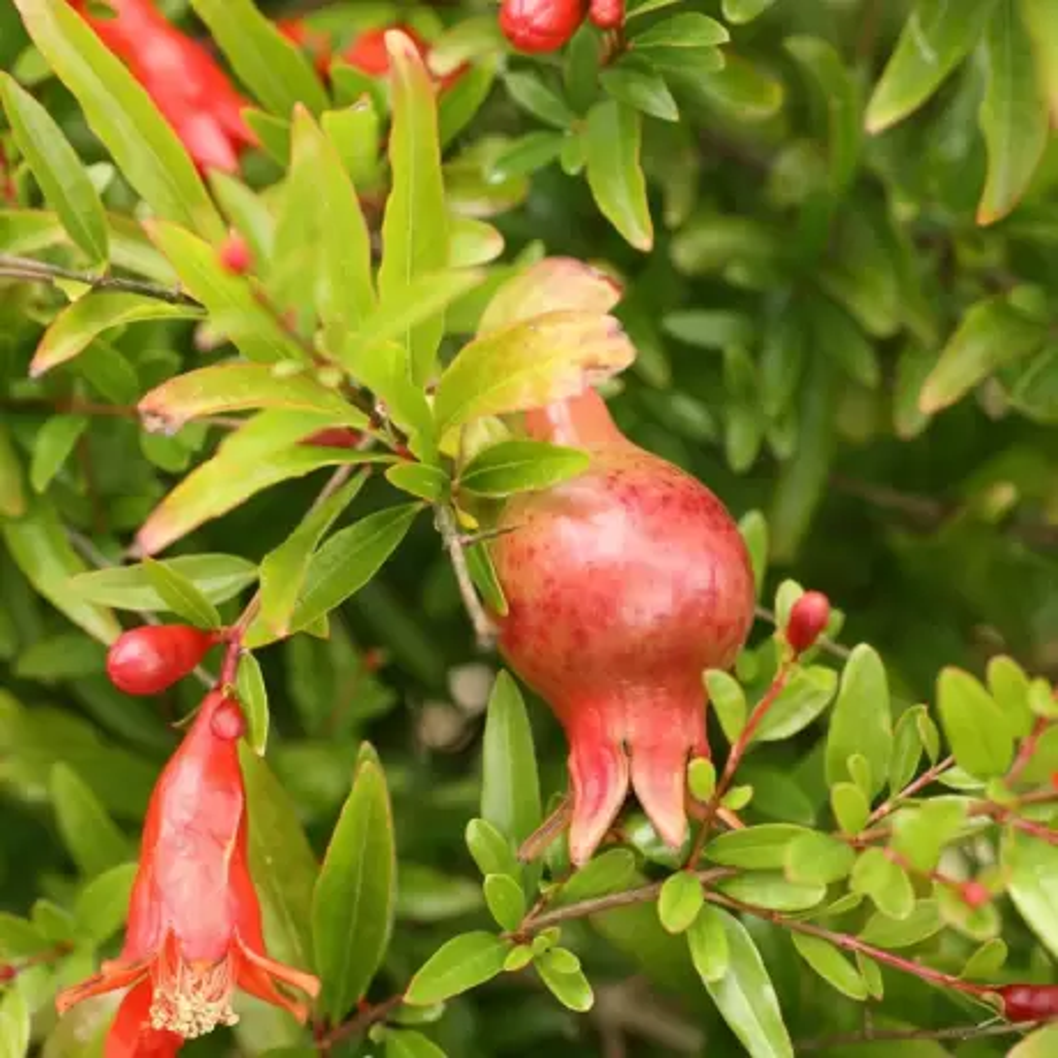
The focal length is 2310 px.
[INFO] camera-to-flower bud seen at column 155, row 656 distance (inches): 10.9
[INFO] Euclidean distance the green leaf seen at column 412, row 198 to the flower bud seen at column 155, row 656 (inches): 2.5
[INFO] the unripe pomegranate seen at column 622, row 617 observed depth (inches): 10.6
